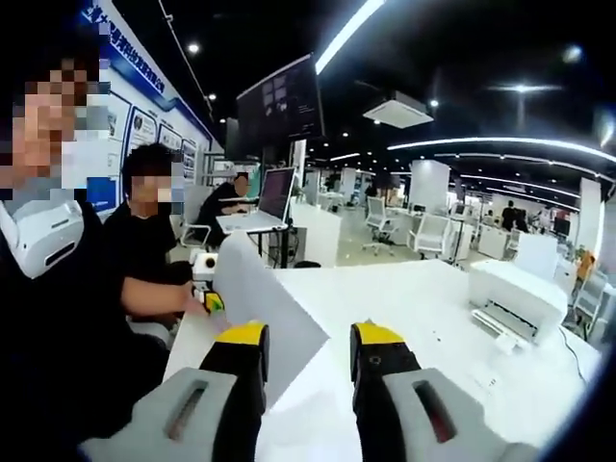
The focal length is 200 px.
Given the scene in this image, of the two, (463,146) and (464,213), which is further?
(463,146)

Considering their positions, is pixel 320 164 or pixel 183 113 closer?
pixel 183 113

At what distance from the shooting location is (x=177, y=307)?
41.0 centimetres

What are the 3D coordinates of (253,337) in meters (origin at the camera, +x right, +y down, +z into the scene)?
(-0.027, 0.051, 0.088)

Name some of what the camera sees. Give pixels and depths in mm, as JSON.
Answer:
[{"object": "table", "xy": [404, 294], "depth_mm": 624}, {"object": "held paper", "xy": [265, 303], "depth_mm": 223}, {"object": "laptop", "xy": [269, 202], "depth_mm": 972}]

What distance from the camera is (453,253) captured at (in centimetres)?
306.2

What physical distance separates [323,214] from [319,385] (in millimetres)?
2342

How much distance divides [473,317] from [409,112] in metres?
3.204

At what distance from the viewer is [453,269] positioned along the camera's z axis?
85.7 centimetres

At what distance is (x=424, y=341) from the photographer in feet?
1.259

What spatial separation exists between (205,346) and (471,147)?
604.0 centimetres

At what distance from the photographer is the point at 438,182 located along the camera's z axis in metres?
4.969

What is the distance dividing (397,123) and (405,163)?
262.3 centimetres

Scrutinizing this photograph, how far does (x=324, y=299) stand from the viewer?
0.573 meters

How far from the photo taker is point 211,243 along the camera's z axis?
193.2cm

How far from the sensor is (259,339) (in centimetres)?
8.7

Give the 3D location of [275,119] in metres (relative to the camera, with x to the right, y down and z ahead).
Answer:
(-0.147, -0.507, 0.793)

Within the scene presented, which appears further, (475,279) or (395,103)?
(395,103)
